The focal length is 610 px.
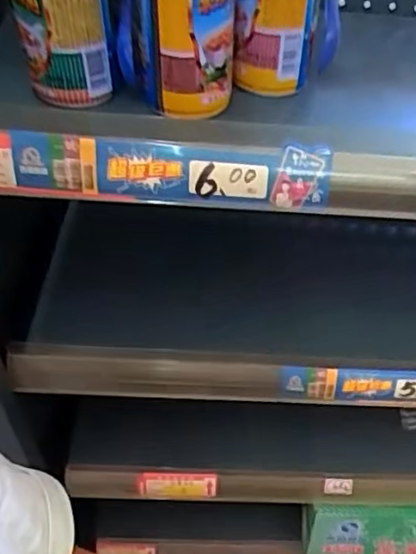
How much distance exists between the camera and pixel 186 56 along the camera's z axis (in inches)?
16.04

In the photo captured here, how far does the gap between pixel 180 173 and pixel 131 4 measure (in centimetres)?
10.9

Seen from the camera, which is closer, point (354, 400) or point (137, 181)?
point (137, 181)

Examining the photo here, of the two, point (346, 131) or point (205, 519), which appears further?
point (205, 519)

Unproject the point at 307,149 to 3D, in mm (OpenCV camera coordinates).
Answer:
(67, -85, 406)

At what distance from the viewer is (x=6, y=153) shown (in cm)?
40.8

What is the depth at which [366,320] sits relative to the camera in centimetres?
62.0

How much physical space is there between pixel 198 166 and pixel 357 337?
283mm

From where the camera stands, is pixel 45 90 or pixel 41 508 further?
pixel 45 90

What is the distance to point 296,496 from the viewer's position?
0.772m

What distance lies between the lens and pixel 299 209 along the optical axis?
1.378ft

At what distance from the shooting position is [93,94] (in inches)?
17.42

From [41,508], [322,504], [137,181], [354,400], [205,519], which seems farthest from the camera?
[205,519]

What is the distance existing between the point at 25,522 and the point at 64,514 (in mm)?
43

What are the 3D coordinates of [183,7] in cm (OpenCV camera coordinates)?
(-1.3, -16.1, 38.0)

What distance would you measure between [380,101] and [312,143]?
9.0cm

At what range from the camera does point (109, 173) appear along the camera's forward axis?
16.19 inches

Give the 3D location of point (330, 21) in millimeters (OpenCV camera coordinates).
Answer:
(91, -188, 455)

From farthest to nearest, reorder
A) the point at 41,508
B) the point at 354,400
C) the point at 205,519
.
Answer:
the point at 205,519 > the point at 354,400 > the point at 41,508

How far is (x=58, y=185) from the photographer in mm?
416

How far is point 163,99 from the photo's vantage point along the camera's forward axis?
0.439 m

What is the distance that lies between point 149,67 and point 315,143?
0.126m

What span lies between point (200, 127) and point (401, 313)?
34.2 centimetres
